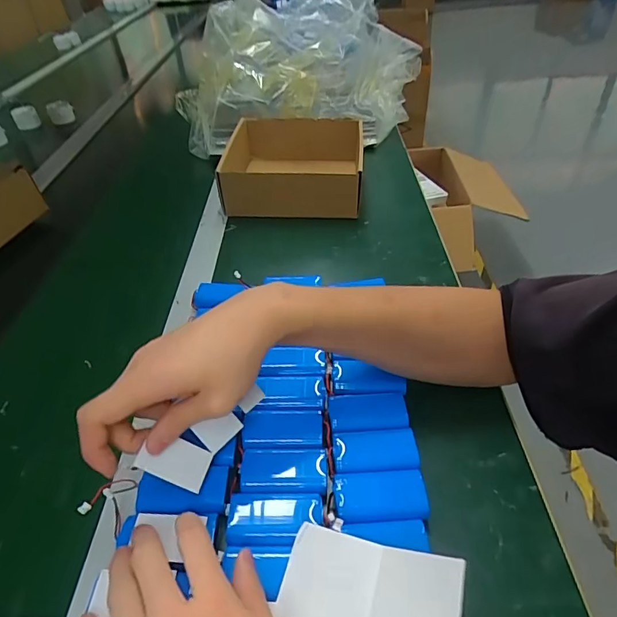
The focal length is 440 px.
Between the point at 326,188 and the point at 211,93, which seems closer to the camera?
the point at 326,188

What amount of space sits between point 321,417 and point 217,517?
11.2 cm

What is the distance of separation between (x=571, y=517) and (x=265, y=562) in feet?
3.255

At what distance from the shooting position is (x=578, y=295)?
33.1 cm

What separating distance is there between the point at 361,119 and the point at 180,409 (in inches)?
24.68

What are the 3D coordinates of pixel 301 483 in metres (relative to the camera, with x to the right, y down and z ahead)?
(-0.005, 0.133, 0.336)

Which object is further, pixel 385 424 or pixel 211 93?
pixel 211 93

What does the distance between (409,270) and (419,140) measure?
1.842 meters

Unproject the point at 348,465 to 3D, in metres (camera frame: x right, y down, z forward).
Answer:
(0.031, 0.121, 0.343)

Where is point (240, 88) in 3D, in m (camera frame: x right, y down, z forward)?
(-0.120, -0.389, 0.780)

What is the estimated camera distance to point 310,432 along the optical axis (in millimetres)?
369

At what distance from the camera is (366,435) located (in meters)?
0.362

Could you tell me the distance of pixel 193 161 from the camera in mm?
828

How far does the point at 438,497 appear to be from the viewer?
0.337 meters

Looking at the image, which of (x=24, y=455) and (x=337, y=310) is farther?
(x=24, y=455)

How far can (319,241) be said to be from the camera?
1.967 feet

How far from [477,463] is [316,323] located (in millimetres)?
176

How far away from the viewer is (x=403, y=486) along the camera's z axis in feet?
1.085

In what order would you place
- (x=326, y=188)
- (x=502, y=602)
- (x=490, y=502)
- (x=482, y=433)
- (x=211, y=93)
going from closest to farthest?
(x=502, y=602) < (x=490, y=502) < (x=482, y=433) < (x=326, y=188) < (x=211, y=93)

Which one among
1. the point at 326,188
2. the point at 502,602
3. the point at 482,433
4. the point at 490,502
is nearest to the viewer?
the point at 502,602

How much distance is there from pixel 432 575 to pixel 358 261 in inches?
14.94

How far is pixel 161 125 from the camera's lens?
81.7 centimetres

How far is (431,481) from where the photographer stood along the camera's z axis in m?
0.347
